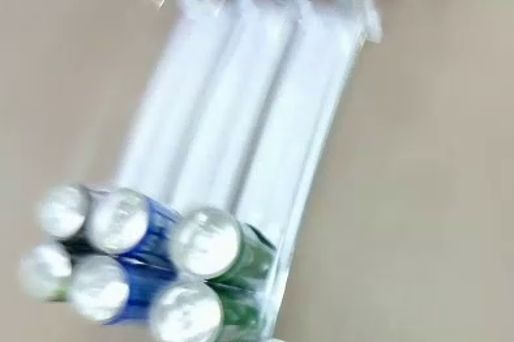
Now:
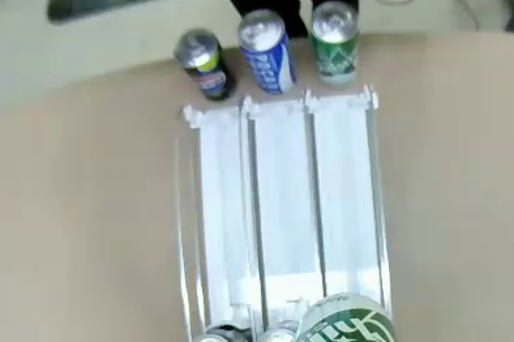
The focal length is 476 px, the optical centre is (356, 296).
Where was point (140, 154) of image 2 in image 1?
[124, 22]
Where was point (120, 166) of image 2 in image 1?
[102, 29]
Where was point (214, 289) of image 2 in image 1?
[126, 167]
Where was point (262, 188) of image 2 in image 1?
[218, 77]
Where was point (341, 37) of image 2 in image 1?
out of view
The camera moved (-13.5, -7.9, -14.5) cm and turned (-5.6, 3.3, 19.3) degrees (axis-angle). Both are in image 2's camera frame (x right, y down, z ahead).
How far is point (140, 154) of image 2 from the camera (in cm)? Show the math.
Match in image 1: (124, 22)
Lens distortion: too large to triangulate
Depth ≈ 57.3 cm
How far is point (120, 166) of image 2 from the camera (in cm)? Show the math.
Match in image 1: (102, 29)
Lens distortion: too large to triangulate
Depth ≈ 57.3 cm
